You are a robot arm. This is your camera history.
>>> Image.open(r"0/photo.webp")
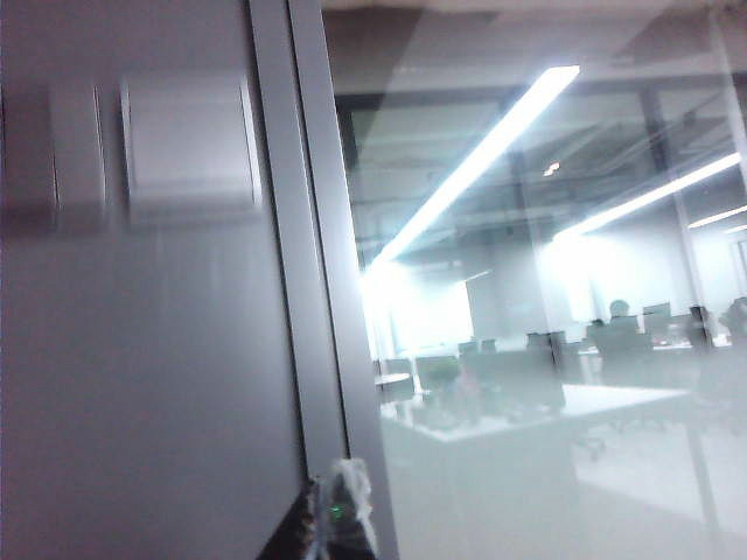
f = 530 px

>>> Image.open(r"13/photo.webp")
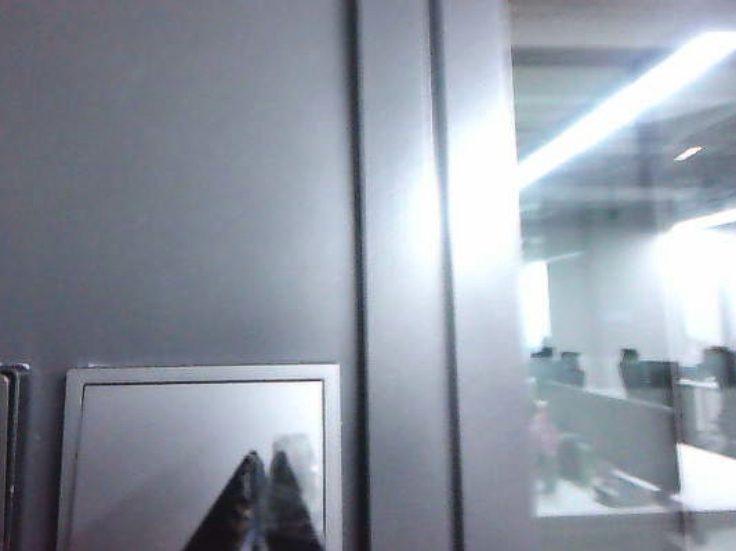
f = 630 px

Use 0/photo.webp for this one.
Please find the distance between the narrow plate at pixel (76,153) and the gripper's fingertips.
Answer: 332 mm away.
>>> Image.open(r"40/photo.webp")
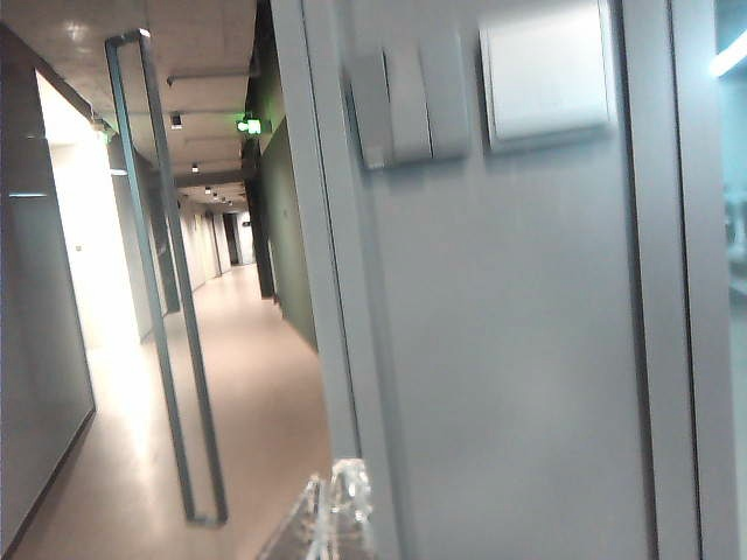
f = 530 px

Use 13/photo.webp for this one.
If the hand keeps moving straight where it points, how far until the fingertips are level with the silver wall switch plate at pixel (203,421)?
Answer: 69 mm or so.
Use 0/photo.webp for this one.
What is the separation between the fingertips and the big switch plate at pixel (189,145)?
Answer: The fingertips are 325 mm from the big switch plate at pixel (189,145).
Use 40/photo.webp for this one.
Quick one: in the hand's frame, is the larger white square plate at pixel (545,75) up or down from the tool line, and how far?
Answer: Around 10 mm up, I think.
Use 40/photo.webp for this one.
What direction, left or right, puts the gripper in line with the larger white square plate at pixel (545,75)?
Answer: The larger white square plate at pixel (545,75)? right.
